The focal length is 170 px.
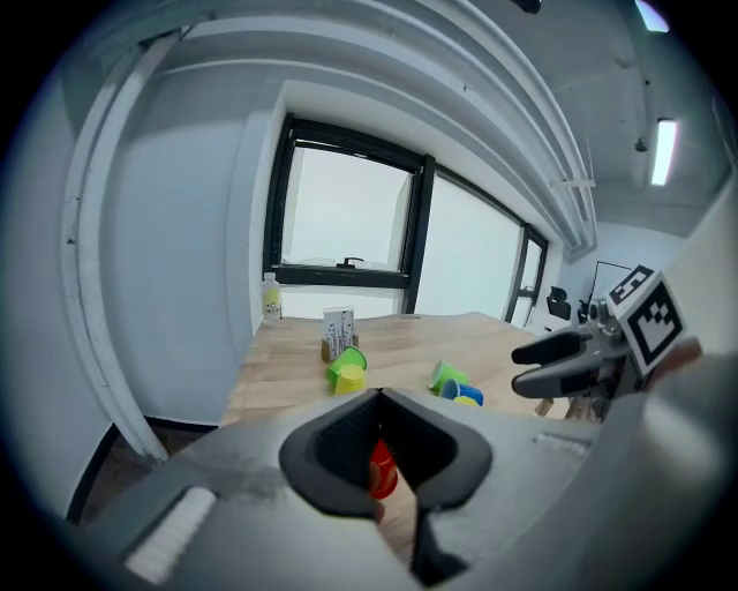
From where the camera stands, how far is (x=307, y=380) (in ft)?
1.207

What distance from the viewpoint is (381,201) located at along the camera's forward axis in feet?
3.414

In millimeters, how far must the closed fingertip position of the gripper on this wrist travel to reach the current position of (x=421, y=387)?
339

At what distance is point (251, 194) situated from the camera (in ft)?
1.642

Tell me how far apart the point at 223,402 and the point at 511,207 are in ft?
8.845

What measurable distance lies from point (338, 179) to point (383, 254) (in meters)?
0.553

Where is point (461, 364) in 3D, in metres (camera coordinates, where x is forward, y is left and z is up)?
(0.497, -0.281, -0.204)

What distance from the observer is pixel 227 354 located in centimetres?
59.8

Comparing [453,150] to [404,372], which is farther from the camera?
[453,150]

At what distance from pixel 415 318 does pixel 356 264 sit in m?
0.495

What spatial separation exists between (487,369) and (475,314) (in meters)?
0.739

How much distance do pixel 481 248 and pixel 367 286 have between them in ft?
3.854

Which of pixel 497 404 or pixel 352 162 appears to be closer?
pixel 497 404

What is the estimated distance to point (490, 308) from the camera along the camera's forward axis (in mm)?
1725

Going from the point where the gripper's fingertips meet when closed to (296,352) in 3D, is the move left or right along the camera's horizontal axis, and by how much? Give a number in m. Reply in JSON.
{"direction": "left", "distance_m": 0.227}

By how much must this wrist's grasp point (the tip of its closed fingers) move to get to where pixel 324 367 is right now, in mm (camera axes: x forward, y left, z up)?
(314, 132, -122)

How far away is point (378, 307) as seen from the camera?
1.196m

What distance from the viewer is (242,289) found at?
573 millimetres

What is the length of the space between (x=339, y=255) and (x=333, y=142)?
667mm

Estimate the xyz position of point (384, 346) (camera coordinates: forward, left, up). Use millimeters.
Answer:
(568, -40, -157)

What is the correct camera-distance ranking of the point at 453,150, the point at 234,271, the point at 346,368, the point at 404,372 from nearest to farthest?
the point at 346,368 → the point at 404,372 → the point at 234,271 → the point at 453,150

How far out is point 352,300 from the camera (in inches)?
43.65

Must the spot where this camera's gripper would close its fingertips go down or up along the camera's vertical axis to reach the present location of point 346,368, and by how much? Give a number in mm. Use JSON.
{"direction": "down", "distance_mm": 78}

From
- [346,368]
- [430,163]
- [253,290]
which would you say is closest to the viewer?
[346,368]

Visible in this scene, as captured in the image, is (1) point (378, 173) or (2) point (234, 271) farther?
(1) point (378, 173)

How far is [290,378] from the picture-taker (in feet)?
1.199

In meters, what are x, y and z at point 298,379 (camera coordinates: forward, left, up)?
(0.366, 0.173, -0.185)
